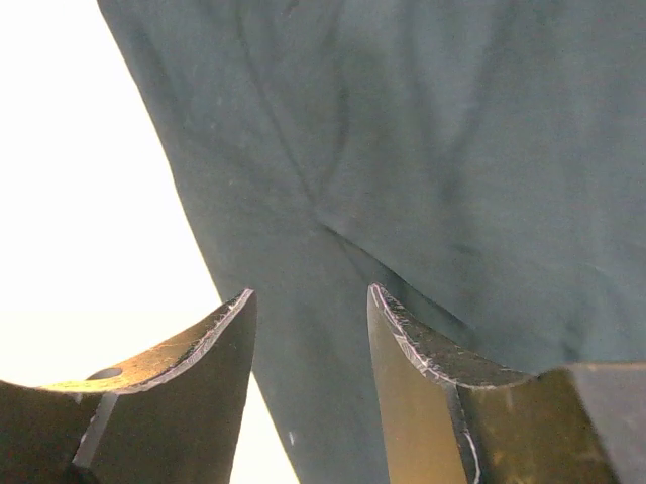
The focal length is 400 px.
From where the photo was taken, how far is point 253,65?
0.212 m

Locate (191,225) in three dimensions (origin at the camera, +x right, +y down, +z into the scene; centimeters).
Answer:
(-7.9, -1.2, 23.6)

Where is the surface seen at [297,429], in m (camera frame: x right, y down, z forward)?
(-0.016, 0.104, 0.225)

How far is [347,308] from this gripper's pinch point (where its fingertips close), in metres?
0.066

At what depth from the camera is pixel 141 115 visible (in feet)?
0.790

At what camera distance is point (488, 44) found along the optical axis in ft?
0.591

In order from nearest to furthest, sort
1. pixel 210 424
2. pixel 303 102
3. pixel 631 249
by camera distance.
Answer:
pixel 210 424, pixel 631 249, pixel 303 102

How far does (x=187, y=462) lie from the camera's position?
0.076m

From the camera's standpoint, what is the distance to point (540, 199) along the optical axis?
0.178 meters

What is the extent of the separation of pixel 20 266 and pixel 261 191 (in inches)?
7.36

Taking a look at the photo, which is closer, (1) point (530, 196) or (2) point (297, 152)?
(1) point (530, 196)

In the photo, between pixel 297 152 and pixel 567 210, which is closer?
pixel 567 210

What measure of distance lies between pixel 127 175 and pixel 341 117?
0.457 ft

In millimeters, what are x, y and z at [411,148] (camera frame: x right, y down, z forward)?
(42, -47, 194)

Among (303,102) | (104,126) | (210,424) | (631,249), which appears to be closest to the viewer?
(210,424)

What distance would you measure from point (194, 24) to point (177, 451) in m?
0.222

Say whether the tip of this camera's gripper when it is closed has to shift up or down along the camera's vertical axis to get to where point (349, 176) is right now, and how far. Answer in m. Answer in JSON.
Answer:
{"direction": "up", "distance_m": 0.054}

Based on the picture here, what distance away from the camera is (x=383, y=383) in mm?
115

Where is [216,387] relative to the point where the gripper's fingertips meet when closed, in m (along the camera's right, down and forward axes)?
(-0.021, 0.015, -0.054)

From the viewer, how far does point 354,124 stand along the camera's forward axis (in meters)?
0.201

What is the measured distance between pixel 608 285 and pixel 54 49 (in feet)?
1.122

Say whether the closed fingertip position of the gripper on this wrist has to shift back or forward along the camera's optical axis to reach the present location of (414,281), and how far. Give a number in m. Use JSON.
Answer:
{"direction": "forward", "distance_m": 0.048}

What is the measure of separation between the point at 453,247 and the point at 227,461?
0.442 ft

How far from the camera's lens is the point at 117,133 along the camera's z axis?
246mm

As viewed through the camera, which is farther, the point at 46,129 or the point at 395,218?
the point at 46,129

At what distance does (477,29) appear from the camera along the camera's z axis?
180mm

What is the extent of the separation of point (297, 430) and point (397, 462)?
0.146 meters
